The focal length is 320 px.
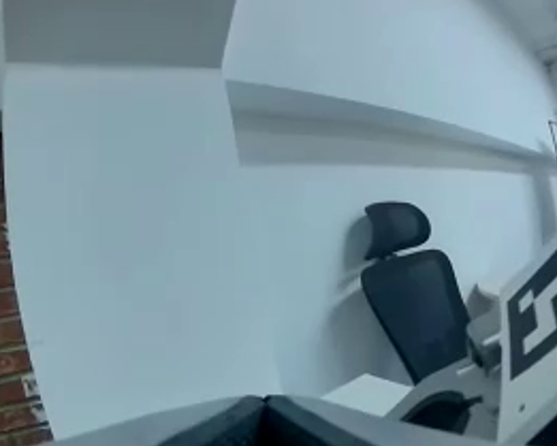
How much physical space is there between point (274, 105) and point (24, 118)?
1.996 ft

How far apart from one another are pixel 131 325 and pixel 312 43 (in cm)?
84.8

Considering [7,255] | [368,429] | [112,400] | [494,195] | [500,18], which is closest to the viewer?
[368,429]

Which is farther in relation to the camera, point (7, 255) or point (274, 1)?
point (274, 1)

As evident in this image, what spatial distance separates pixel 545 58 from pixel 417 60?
3.970 m

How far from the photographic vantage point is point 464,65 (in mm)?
1503

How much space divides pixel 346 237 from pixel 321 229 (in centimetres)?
10.9

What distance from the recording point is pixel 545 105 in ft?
8.941

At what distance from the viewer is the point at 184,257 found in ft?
1.783

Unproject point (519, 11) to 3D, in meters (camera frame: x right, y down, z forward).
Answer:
(2.491, -2.215, 2.582)

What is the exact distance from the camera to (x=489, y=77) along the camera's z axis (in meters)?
1.721

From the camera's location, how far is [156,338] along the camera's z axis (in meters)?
0.496

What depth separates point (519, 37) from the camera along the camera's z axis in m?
2.704

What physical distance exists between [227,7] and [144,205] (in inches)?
16.13

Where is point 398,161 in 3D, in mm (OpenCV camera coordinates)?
(477, -251, 1244)

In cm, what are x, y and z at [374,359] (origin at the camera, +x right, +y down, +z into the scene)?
(33.8, 47.5, 104.4)

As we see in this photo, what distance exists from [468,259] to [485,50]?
142.9 cm

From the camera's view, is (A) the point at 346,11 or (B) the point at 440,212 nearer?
(A) the point at 346,11

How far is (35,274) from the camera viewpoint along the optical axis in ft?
1.353

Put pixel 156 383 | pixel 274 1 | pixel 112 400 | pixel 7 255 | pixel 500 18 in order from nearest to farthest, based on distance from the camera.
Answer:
pixel 112 400 → pixel 156 383 → pixel 7 255 → pixel 274 1 → pixel 500 18

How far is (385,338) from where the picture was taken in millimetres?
1084

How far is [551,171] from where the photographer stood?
9.568 ft

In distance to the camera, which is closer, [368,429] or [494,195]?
[368,429]
